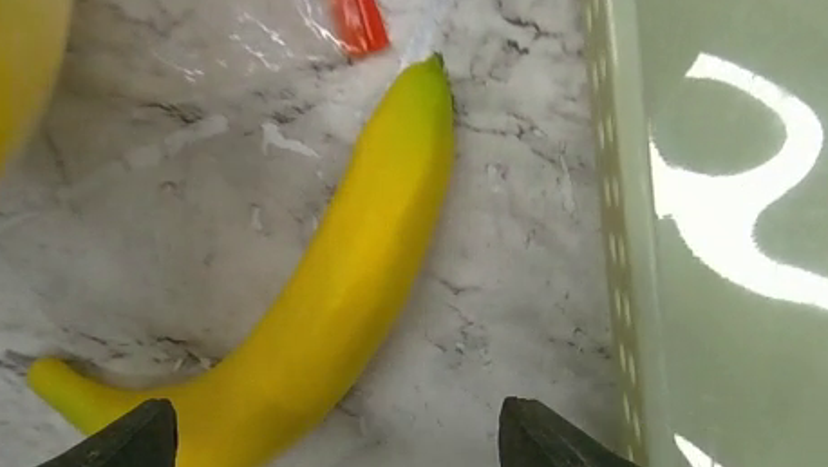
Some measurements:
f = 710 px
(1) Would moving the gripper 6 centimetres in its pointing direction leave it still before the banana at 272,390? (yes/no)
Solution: no
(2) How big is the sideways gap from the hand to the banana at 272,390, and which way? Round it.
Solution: left by 2 centimetres
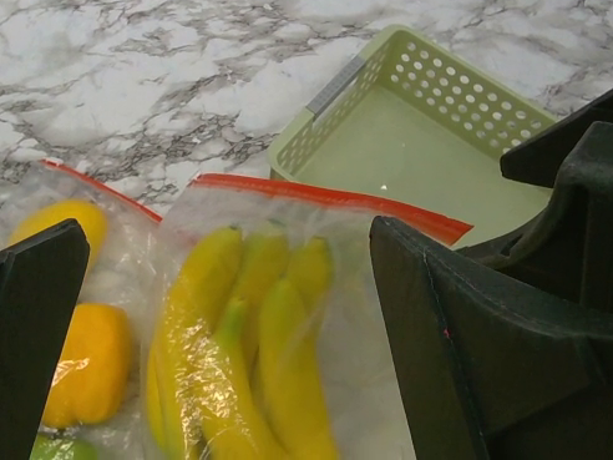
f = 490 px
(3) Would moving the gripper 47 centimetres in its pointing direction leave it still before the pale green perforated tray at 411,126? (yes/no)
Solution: no
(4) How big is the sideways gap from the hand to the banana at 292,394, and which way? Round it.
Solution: right by 3 centimetres
